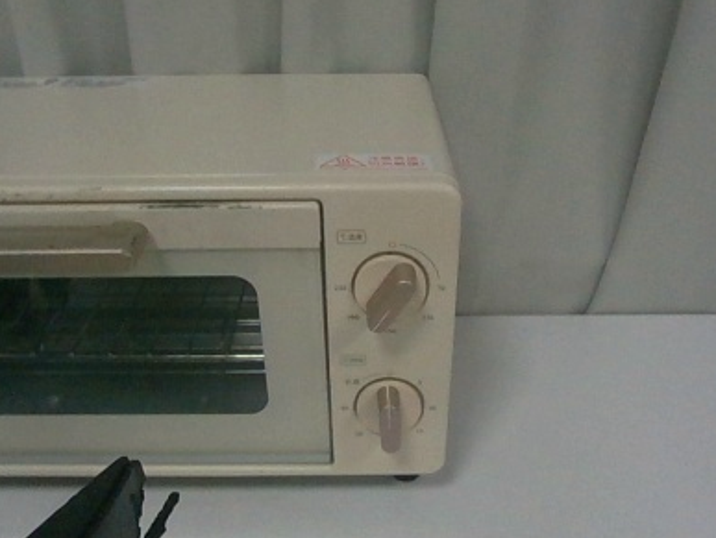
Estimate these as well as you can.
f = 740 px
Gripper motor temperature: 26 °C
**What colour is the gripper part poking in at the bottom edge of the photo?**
The gripper part is black.

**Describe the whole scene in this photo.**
A cream toaster oven with a closed, windowed door and two dials on its right side sits on a white surface. Pale curtain-like fabric hangs behind it, and a black gripper tip shows at the lower left.

**Distance of the knobs @ (396, 294) from the lens in centimetres?**
34.6

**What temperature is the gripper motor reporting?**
The gripper motor is reporting 26 °C.

**what depth is the oven @ (111, 270) at
Answer in centimetres.**
31.6

**Say how much deeper pixel (300, 437) sits than pixel (402, 270). Answer in centimetres.**
5.8

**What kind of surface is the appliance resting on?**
A plain white tabletop

